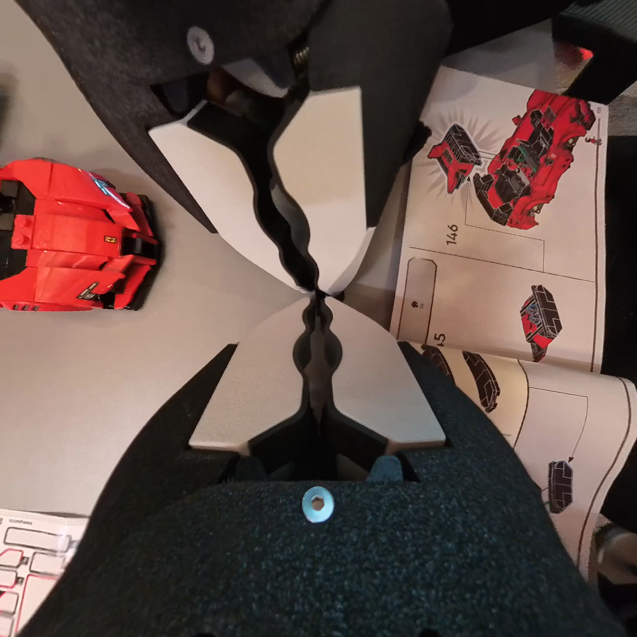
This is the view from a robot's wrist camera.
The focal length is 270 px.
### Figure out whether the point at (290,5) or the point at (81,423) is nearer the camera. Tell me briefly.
Looks like the point at (290,5).

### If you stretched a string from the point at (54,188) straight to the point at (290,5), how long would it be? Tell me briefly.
About 5.3 in.

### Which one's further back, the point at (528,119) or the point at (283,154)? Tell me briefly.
The point at (528,119), I'd say.

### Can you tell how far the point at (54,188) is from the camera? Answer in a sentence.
That's 4.8 in.

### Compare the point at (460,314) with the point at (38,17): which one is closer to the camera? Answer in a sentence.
The point at (38,17) is the nearer one.

